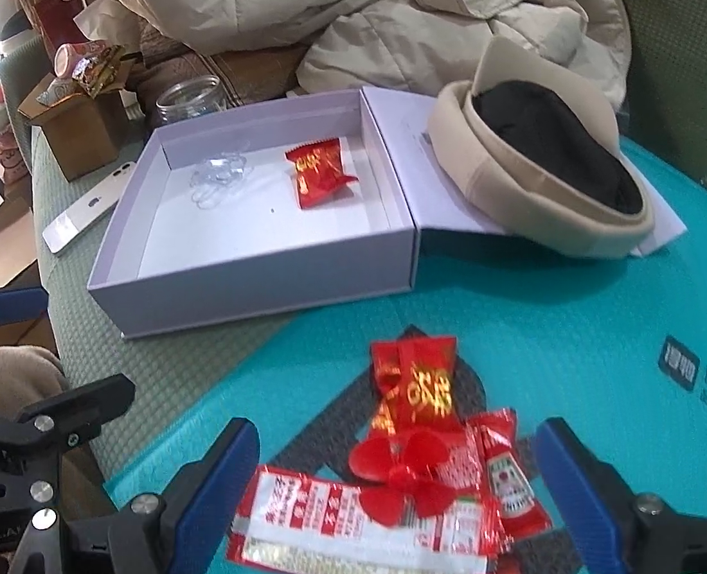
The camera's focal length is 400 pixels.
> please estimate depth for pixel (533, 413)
21.1 cm.
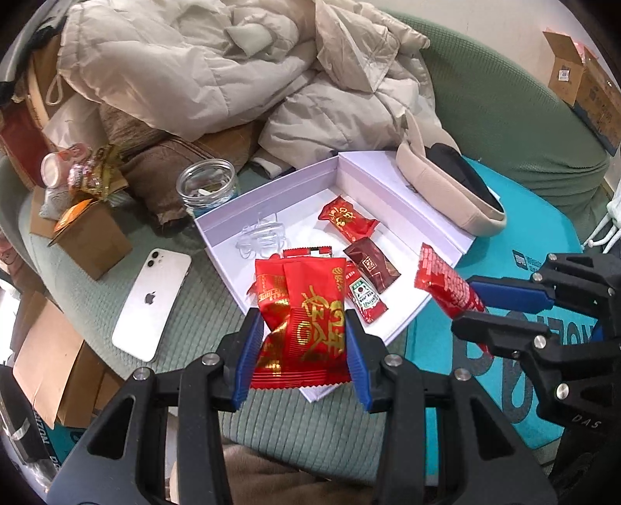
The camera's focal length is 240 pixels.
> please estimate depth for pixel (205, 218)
25.6 cm.
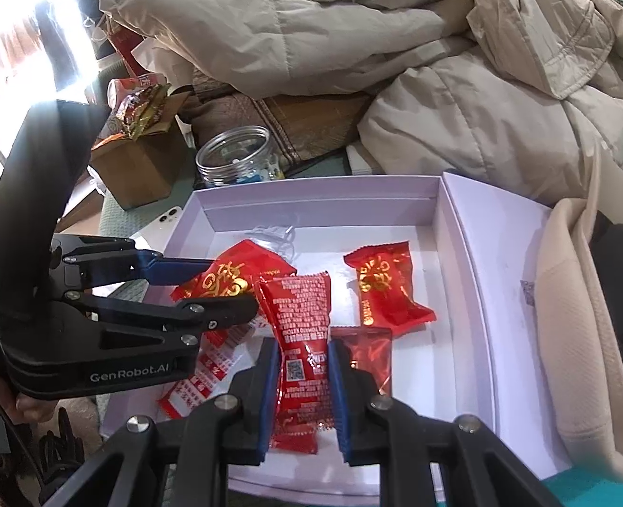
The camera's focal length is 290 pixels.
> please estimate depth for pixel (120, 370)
8.1 cm.
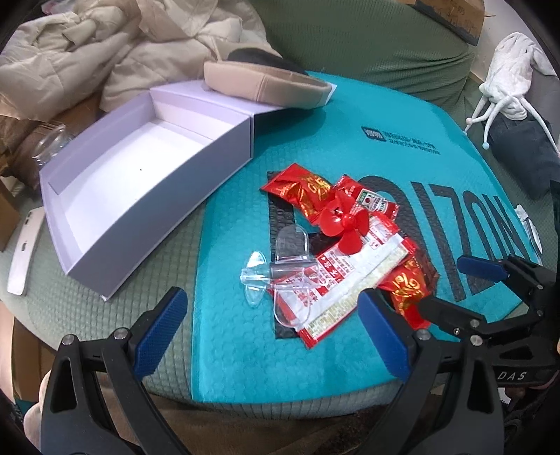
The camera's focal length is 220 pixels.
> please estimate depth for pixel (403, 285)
15.2 cm.
